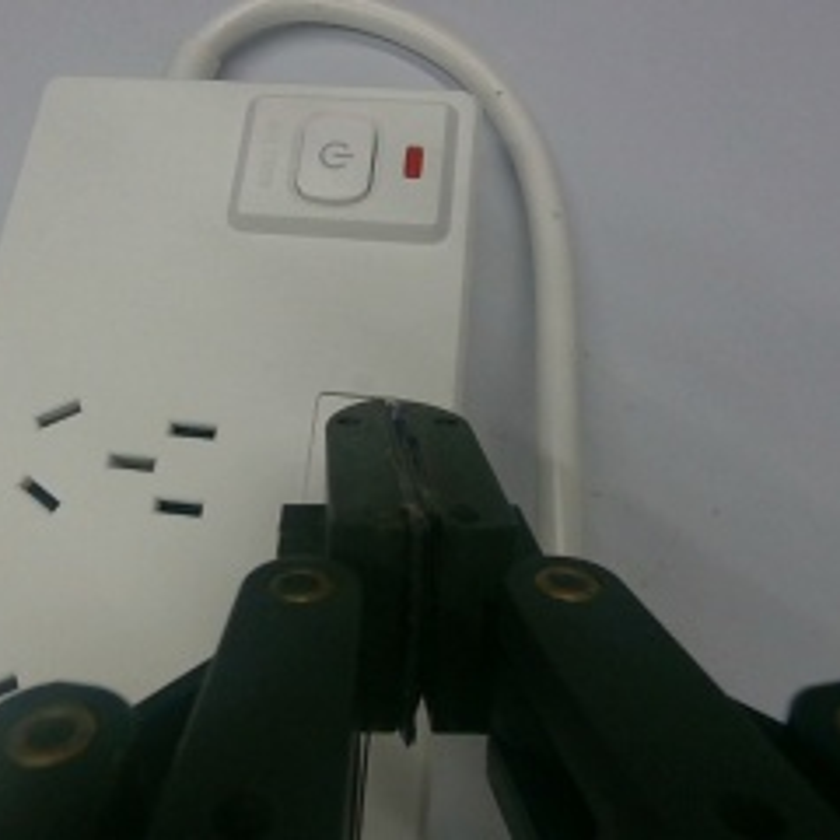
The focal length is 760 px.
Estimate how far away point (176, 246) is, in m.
0.135
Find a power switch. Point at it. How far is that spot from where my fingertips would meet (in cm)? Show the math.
Where the fingertips would meet: at (384, 463), depth ≈ 11.2 cm
Power switch: at (337, 162), depth ≈ 13.4 cm
Ahead = object depth - fingertip depth = 13.4 - 11.2 = 2.2 cm
Right of the fingertips ≈ -0.6 cm
Down from the fingertips ≈ -5.2 cm
Total distance = √(ahead² + right² + down²) = √(2.2² + (-0.6)² + (-5.2)²) = 5.7 cm
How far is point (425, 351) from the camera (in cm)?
12.4
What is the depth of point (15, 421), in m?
0.129
